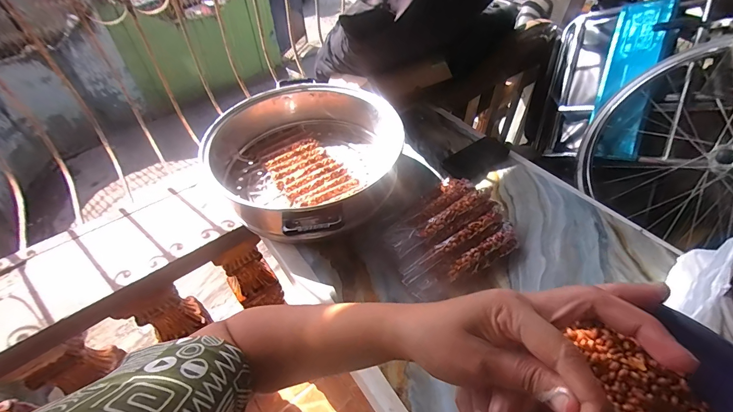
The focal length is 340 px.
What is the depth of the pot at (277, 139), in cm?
74.4
